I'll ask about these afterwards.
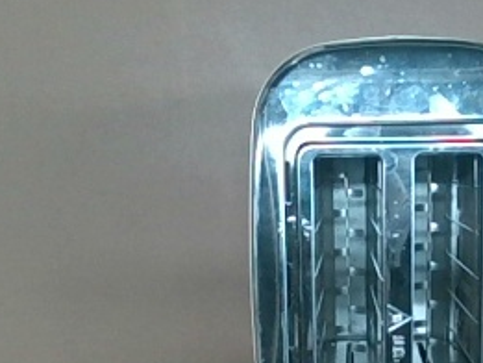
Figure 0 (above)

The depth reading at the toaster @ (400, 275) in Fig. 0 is 0.366 m.
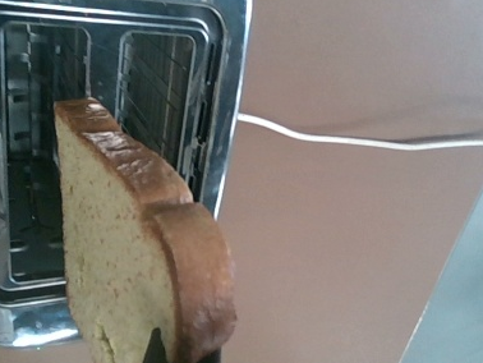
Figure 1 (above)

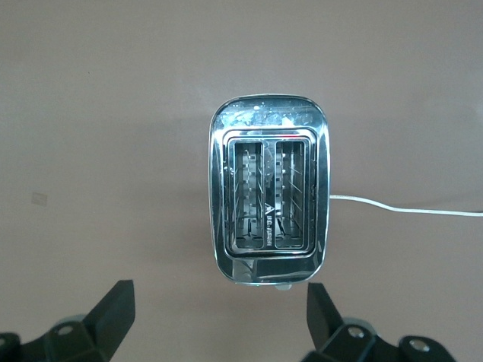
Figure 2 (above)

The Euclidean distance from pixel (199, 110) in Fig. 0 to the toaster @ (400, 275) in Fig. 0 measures 0.246 m.
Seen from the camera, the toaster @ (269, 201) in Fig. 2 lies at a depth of 0.380 m.
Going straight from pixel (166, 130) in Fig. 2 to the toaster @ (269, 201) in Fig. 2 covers 0.270 m.
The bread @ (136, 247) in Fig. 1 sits 0.152 m from the camera.
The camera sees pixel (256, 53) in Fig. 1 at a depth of 0.471 m.
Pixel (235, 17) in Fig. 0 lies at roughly 0.553 m from the camera.
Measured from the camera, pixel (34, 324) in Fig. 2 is 0.601 m away.
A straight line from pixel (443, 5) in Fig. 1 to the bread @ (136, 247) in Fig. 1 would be 0.510 m long.
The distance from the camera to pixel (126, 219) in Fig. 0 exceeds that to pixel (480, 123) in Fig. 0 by 0.217 m.
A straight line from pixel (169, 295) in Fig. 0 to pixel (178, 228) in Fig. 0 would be 0.053 m long.
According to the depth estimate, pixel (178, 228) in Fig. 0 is 0.565 m from the camera.
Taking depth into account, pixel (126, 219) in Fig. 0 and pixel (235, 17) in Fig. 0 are 0.174 m apart.
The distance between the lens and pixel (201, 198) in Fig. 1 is 0.293 m.
